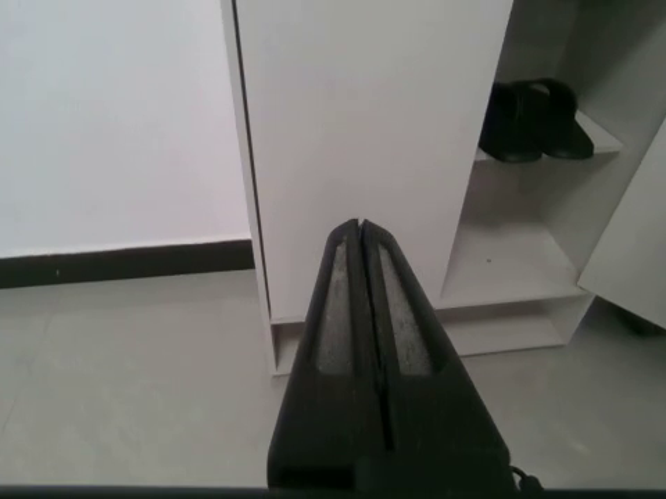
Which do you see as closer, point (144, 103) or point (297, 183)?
point (297, 183)

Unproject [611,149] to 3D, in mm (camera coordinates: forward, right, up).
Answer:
(512, 311, 112)

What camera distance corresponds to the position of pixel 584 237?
1.907 feet

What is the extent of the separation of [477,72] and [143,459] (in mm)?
545

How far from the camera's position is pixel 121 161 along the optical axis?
0.60 m

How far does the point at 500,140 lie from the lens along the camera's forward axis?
48.6 centimetres

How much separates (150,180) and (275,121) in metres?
0.33

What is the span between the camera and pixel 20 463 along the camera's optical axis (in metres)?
0.52

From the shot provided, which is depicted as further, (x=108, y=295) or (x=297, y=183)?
(x=108, y=295)

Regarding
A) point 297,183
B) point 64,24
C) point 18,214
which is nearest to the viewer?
point 297,183

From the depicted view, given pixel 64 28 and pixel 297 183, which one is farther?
pixel 64 28

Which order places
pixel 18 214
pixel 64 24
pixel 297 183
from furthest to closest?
pixel 18 214
pixel 64 24
pixel 297 183

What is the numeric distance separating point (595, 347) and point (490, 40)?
49.9cm

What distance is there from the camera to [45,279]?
0.68 m

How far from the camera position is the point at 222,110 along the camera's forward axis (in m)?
0.58

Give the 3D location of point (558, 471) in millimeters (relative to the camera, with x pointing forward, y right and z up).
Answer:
(530, 264, -261)

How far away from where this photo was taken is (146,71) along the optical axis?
542 millimetres

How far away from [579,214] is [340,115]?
38.6 centimetres

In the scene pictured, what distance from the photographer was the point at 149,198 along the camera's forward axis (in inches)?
25.23

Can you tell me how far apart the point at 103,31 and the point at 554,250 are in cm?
63.2

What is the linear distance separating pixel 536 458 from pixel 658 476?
13.9 centimetres

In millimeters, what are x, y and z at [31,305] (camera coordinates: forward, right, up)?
(674, -458, -85)

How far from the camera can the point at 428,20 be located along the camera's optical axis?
1.115 ft
